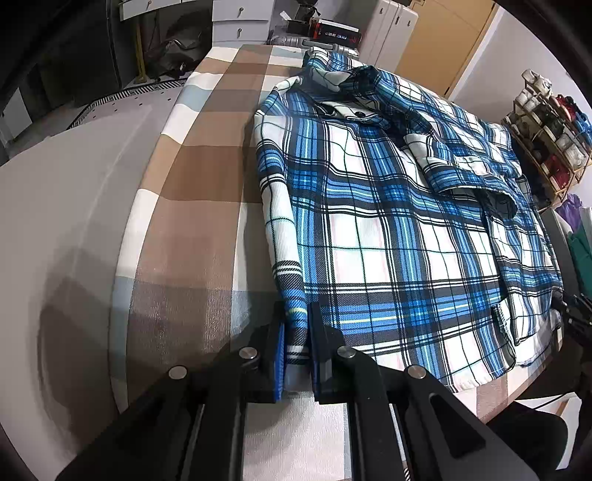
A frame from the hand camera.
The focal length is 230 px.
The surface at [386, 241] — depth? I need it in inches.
6.5
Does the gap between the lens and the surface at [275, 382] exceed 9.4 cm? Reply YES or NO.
NO
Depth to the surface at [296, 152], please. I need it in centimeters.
17.9
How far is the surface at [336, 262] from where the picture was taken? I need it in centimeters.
15.0
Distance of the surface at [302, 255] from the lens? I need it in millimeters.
148
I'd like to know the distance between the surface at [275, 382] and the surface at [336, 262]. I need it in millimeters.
94
